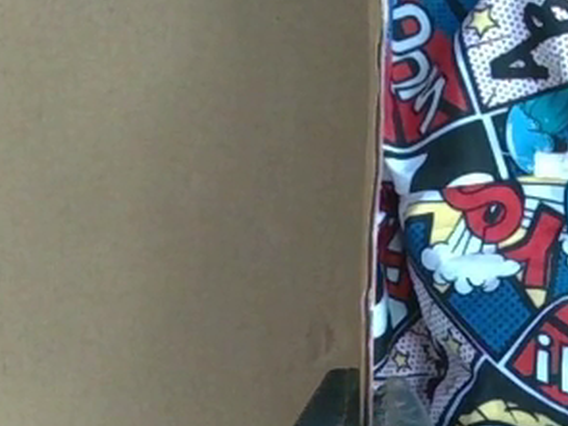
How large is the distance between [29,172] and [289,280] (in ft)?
0.196

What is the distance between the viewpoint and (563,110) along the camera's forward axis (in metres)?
0.466

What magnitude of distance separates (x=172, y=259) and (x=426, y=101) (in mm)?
354

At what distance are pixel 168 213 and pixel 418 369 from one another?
15.28 inches

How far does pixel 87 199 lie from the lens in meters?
0.182

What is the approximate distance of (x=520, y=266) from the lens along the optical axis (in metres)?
0.457

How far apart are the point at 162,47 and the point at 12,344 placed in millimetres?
72

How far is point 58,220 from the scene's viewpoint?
184 millimetres

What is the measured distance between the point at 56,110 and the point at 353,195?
0.211ft

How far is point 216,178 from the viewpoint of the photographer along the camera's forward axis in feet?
0.576

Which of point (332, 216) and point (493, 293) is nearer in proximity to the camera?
point (332, 216)

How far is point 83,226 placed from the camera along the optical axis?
183 mm

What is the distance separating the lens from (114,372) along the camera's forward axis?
7.21 inches

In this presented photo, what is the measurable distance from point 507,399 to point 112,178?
1.069 feet

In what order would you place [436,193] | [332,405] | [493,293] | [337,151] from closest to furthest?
1. [332,405]
2. [337,151]
3. [493,293]
4. [436,193]

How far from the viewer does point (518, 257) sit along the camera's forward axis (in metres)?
0.465

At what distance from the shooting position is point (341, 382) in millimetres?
131

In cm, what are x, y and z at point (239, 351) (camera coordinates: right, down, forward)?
(-0.9, 2.9, 17.4)

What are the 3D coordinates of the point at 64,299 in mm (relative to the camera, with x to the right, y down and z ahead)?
(-47, 19, 185)

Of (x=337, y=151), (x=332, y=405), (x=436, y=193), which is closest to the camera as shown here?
(x=332, y=405)

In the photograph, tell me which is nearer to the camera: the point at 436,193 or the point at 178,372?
the point at 178,372

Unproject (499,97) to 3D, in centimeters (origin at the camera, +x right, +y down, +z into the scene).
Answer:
(12.6, -6.7, 48.1)

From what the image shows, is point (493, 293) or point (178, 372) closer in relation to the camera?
point (178, 372)
